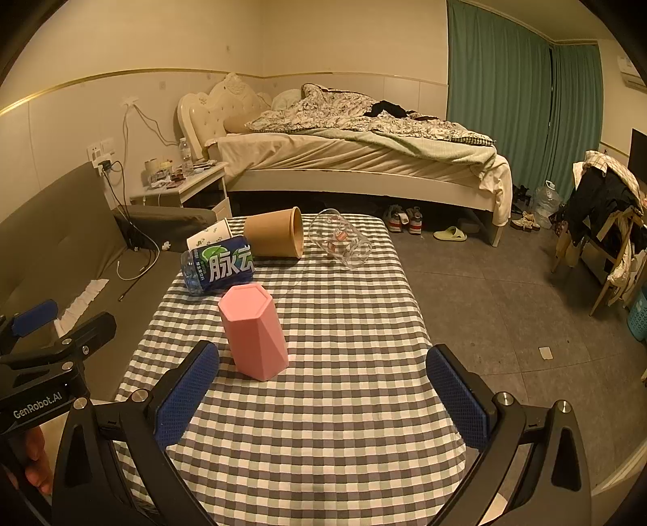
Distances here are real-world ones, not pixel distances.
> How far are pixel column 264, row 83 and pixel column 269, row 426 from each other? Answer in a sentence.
The actual distance between pixel column 264, row 83 and pixel column 269, row 426 is close to 3.18 m.
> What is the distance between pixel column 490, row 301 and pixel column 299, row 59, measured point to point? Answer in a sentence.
In the real scene, pixel column 490, row 301 and pixel column 299, row 59 are separated by 2.94 m, point to point.
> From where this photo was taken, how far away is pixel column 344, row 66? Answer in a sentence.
The z-distance from the camera to pixel column 344, row 66 is 2.04 m.
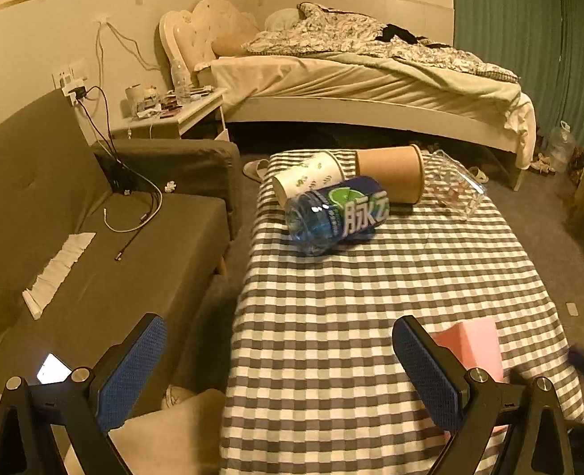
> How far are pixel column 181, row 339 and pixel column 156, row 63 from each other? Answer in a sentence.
The actual distance between pixel column 181, row 339 and pixel column 156, row 63 is close to 1.38 m.
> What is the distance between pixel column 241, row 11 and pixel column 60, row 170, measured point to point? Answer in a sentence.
In the real scene, pixel column 241, row 11 and pixel column 60, row 170 are separated by 2.40 m, point to point.
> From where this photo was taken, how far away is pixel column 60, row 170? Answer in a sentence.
The z-distance from the camera to pixel column 60, row 170 is 0.62 m.
